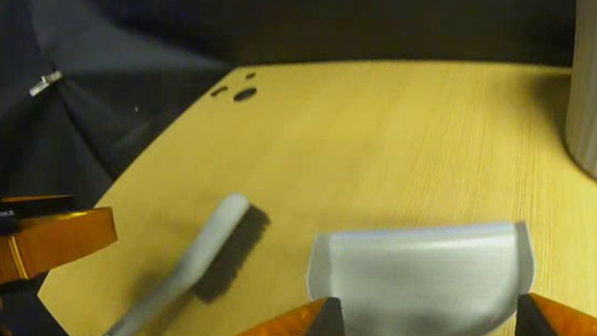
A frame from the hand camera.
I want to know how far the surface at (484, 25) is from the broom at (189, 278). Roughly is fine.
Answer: Approx. 58 centimetres
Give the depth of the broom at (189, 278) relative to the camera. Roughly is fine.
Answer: Approx. 32 centimetres
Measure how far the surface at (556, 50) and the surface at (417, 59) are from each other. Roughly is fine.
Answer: Approx. 26 centimetres
